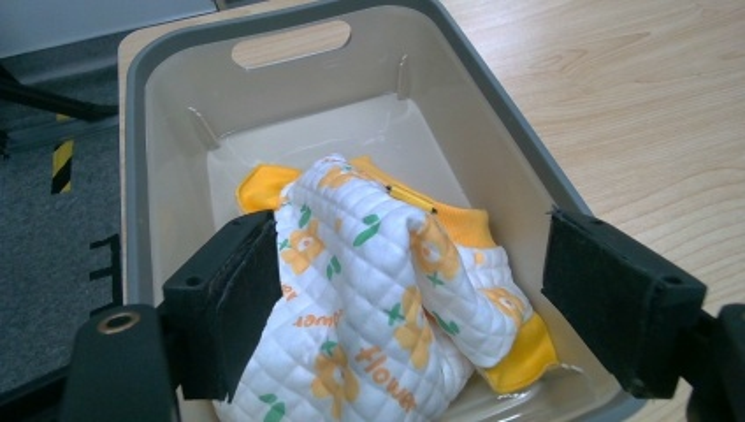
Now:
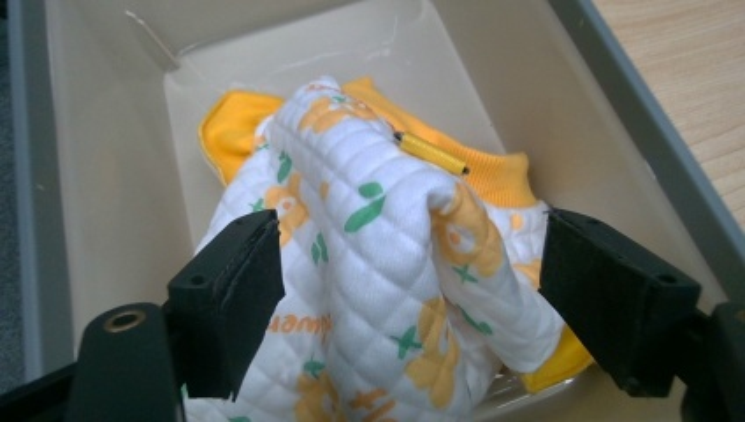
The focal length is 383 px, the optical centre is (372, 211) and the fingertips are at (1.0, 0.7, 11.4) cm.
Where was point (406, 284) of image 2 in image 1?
[394, 275]
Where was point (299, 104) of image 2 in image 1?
[318, 171]
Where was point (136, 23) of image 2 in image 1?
[195, 115]
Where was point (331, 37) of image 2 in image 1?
[338, 127]
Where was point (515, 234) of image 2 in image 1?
[479, 268]
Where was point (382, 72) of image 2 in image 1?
[378, 153]
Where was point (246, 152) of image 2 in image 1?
[273, 207]
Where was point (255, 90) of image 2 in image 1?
[279, 164]
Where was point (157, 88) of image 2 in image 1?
[202, 162]
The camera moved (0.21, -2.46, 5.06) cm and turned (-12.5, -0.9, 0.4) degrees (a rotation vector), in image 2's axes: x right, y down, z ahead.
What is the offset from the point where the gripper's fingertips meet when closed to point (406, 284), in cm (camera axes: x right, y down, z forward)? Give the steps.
Same point in image 1: (394, 275)
Lens distortion: small
With the camera's turn undone = (394, 275) rotated by (12.5, 0.9, -0.4) degrees = (400, 191)
Parallax in y = 191 - 284 = -93 px
Pixels from centre = 191 - 211 = -20 px
Depth = (focal length · move down - pixels from centre · move ahead) / parallax = (383 · (-2.46) - (-20) · 5.06) / (-93) = (-942.18 - (-101.2)) / (-93) = -840.98 / (-93) = 9.0 cm
Right of the camera = (x - centre x) · depth / focal length = (406 - 372) · 9.0 / 383 = 0.8 cm
Down from the camera = (y - centre y) · depth / focal length = (284 - 211) · 9.0 / 383 = 1.7 cm
Offset = (right, down, depth) - fingertips = (0.8, 1.7, 9.0) - (1.0, 0.7, 11.4) = (-0.2, 1.0, -2.4) cm
Between the fingers? maybe
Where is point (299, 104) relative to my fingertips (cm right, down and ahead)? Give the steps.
Same point in image 1: (318, 171)
Lens distortion: small
With the camera's turn undone = (318, 171) rotated by (12.5, 0.9, -0.4) degrees = (321, 84)
Parallax in x = 321 - 299 = 22 px
Pixels from centre = 321 - 372 = -51 px
Depth = (focal length · move right - pixels from centre · move ahead) / parallax = (383 · 0.21 - (-51) · 5.06) / 22 = (80.43 - (-258.06)) / 22 = 338.49 / 22 = 15.4 cm
Right of the camera = (x - centre x) · depth / focal length = (299 - 372) · 15.4 / 383 = -2.9 cm
Down from the camera = (y - centre y) · depth / focal length = (104 - 211) · 15.4 / 383 = -4.3 cm
Offset = (right, down, depth) - fingertips = (-2.9, -4.3, 15.4) - (1.0, 0.7, 11.4) = (-3.9, -5.0, 4.0) cm
Between the fingers? no
